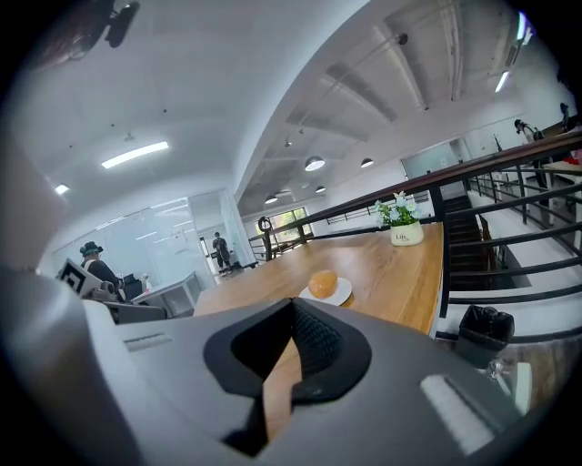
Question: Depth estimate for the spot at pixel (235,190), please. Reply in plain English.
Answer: Somewhere near 10.0 ft.

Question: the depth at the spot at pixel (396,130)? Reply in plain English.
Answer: It's about 10.6 ft away.

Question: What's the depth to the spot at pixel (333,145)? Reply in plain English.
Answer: The spot at pixel (333,145) sits about 13.8 ft away.

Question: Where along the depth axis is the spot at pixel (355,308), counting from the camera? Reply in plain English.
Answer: The camera is 0.9 ft from the spot at pixel (355,308).

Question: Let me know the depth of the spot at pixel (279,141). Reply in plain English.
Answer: Around 11.0 ft.

